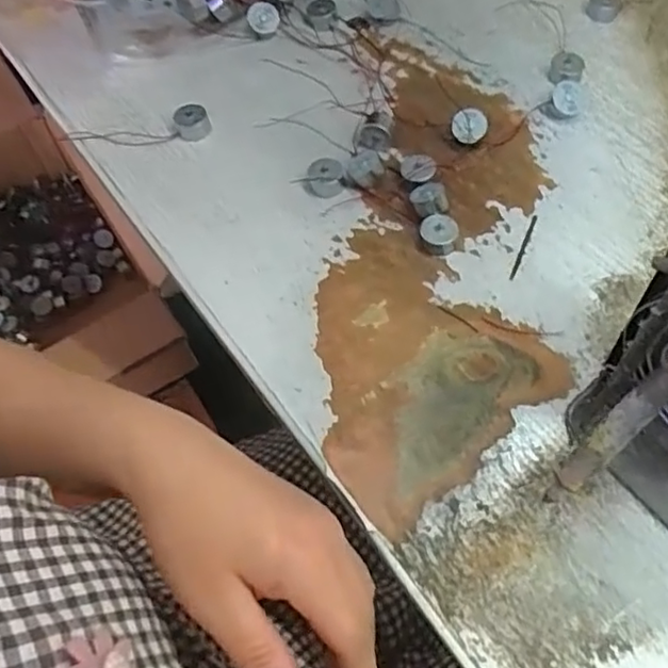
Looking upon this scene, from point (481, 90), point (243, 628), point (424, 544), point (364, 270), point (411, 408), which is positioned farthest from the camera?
point (481, 90)

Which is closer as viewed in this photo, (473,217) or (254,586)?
(254,586)

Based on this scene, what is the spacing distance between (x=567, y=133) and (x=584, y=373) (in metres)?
0.18

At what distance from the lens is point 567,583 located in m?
0.31

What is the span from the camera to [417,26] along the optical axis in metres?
0.51

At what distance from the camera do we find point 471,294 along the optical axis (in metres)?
0.40

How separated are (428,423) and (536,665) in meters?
0.12

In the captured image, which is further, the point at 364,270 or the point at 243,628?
the point at 364,270

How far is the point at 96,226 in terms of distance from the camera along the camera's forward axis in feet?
2.97

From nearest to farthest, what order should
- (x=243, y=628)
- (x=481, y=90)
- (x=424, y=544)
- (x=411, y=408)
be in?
(x=243, y=628) < (x=424, y=544) < (x=411, y=408) < (x=481, y=90)

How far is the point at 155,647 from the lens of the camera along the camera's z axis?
0.936 ft

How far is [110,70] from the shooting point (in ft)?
1.70

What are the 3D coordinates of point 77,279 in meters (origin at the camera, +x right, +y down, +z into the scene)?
(-0.326, -0.071, 0.881)

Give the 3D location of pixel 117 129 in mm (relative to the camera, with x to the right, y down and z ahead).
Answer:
(-155, -148, 489)

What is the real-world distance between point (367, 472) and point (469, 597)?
0.08m

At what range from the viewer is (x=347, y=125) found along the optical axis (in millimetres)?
459

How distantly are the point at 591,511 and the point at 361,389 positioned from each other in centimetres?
13.7

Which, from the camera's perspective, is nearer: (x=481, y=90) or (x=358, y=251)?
(x=358, y=251)

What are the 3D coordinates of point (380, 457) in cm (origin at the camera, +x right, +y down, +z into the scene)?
(2.6, 6.5, 35.4)

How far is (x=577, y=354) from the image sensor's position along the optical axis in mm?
369

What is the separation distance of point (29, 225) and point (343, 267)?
0.61 meters

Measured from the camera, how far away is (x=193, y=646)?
0.35 metres

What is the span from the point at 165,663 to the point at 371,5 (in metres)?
0.47
